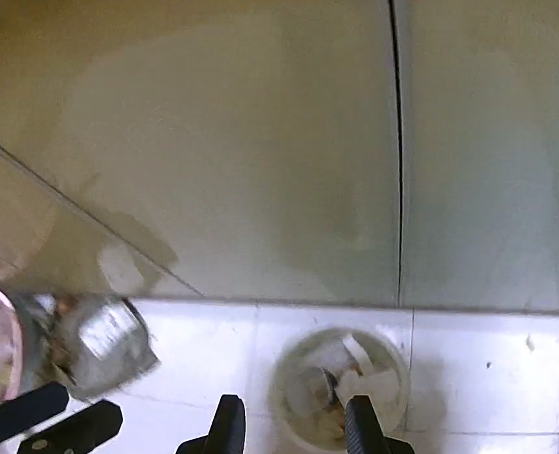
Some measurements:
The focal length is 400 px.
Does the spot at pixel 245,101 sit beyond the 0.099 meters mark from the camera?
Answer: Yes.
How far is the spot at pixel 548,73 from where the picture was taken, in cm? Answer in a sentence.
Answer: The spot at pixel 548,73 sits 16.7 centimeters from the camera.
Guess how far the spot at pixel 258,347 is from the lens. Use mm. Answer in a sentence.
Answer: The camera is separated from the spot at pixel 258,347 by 698 millimeters.
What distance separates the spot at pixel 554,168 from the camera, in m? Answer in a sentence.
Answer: The range from the camera to the spot at pixel 554,168 is 0.235 meters.
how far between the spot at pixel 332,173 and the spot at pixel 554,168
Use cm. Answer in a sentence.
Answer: Between the spot at pixel 332,173 and the spot at pixel 554,168, the distance is 16.6 centimeters.
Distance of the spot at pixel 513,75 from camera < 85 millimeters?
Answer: No.
